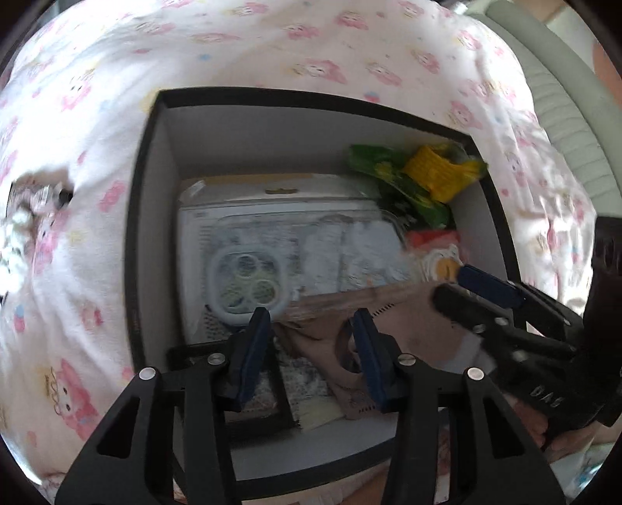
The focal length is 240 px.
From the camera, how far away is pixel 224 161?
18.9cm

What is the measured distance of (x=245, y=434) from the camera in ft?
0.403

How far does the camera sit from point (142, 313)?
0.090 metres

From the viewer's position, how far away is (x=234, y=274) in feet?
0.533

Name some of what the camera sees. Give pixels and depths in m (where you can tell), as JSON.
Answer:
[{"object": "box", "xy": [155, 217], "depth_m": 0.121}, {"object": "bed", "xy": [272, 46]}, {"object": "clear cartoon-printed phone case", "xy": [295, 252]}]

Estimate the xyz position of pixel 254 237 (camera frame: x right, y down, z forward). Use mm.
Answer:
(-40, -12, 172)

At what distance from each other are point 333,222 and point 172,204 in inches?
5.11

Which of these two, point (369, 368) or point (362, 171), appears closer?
point (369, 368)

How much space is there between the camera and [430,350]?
0.160 m

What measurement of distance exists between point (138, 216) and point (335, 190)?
0.156m

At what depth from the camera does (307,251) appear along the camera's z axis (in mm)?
180

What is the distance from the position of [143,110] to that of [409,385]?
32.3cm

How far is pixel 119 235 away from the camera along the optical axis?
0.161 m

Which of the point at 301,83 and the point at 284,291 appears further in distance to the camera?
the point at 301,83

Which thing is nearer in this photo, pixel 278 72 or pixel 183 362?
pixel 183 362

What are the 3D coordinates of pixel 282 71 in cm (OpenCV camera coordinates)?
(-3.8, -25.6, 26.3)

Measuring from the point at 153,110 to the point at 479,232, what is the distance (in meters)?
0.311

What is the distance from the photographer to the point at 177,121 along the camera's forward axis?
13.2cm
